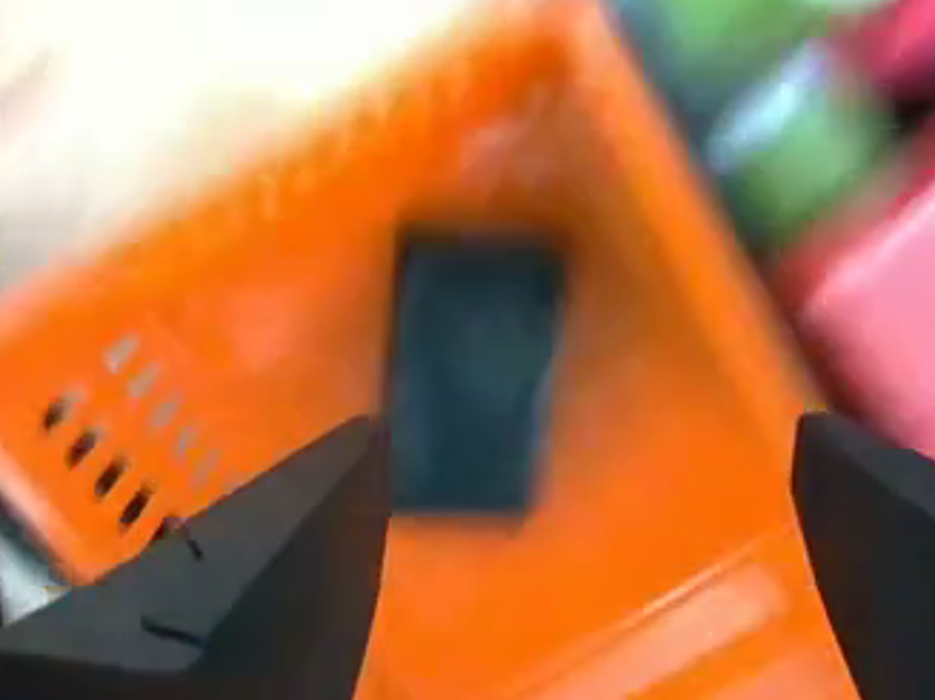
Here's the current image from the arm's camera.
Measured left/right from the fingertips, the orange tray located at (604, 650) sits 1 cm to the right.
To be level with the orange tray, the gripper must still advance 8 cm.
The up/down offset of the orange tray from the tool axis, in the gripper's own frame, is 10 cm down.
